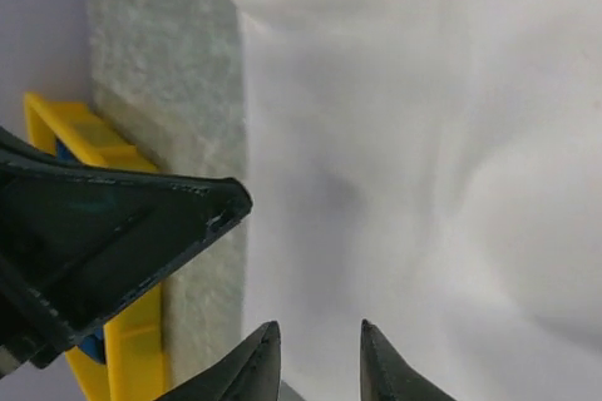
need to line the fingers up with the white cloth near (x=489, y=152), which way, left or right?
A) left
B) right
B
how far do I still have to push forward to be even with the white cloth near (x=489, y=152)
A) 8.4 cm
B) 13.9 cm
A
